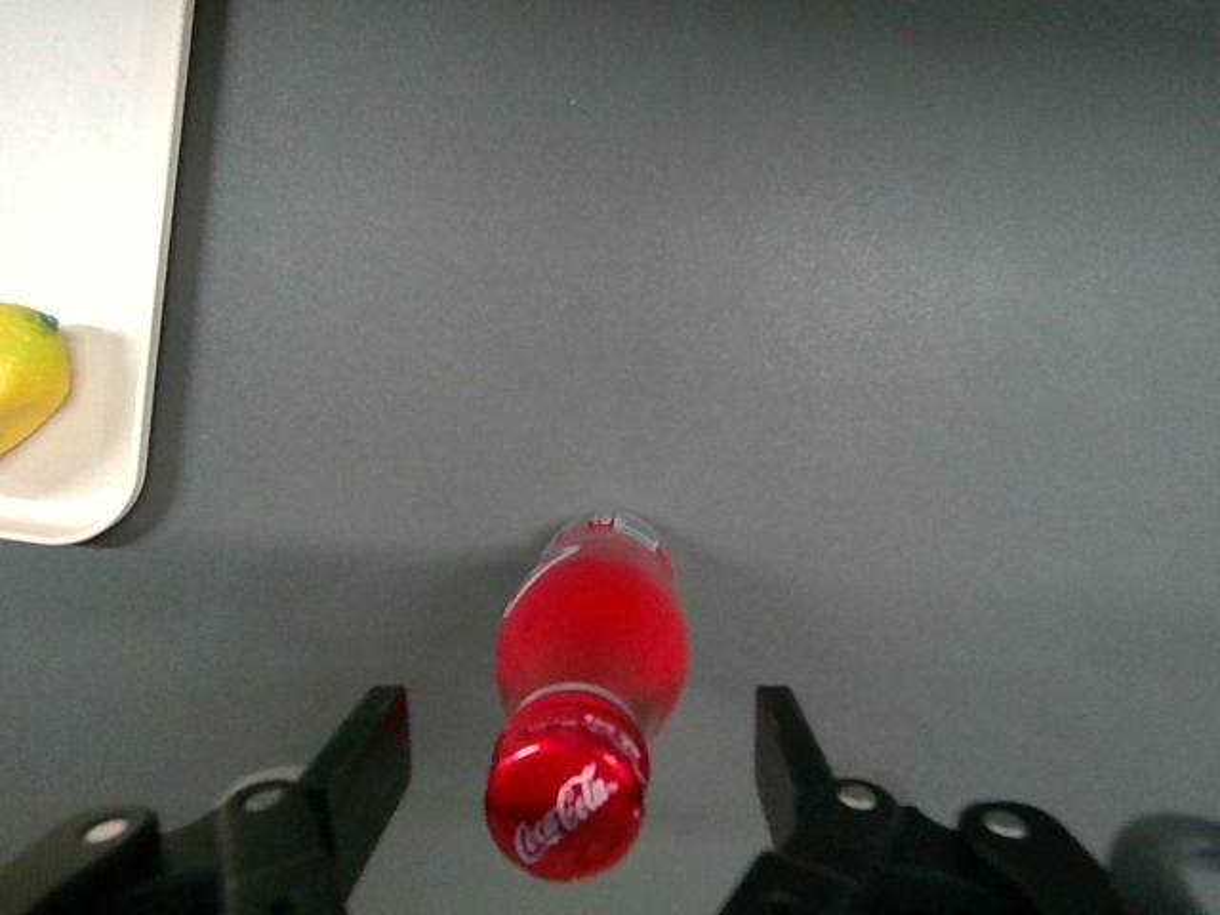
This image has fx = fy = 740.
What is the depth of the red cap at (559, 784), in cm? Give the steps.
True span ≈ 2.7 cm
Edge pixels: (491, 772), (643, 799)
Apparent span = √((643 - 491)² + (799 - 772)²) = 154 px
Distance from the camera = focal length × true span / apparent span = 740 × 2.7 / 154 = 13.0 cm
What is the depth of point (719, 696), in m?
0.31
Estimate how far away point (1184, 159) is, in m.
0.30
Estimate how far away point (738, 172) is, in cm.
29.6
